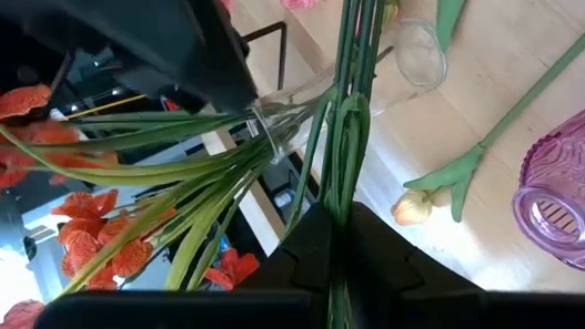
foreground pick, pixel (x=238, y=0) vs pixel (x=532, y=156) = pixel (x=532, y=156)
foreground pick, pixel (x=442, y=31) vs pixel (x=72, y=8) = pixel (x=72, y=8)
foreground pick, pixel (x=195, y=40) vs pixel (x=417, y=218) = pixel (x=195, y=40)
